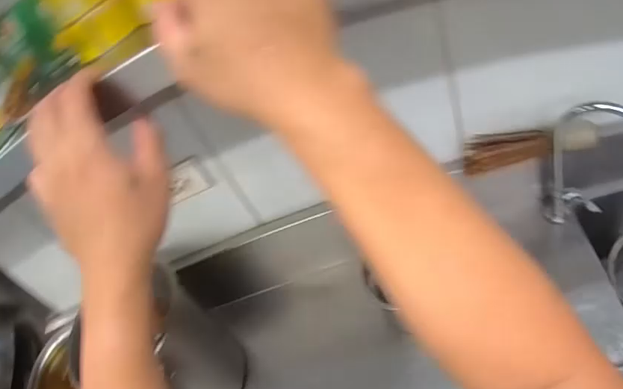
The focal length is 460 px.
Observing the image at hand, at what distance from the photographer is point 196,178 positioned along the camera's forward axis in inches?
31.01

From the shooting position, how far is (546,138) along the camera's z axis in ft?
2.365

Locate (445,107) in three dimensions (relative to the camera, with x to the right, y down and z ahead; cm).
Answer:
(21.3, -15.0, 73.0)

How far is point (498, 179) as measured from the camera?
2.634 feet

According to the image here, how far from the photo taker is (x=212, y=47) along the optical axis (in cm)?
25.7

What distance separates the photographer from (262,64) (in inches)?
9.95

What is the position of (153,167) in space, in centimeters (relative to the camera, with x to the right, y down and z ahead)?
(-11.6, -2.4, 32.2)

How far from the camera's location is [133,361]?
0.855 ft

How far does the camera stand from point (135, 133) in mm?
336

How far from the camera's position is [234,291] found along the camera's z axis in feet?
3.694

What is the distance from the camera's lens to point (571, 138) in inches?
26.87

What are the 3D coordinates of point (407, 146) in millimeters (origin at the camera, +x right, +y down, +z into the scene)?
(54, -28, 260)
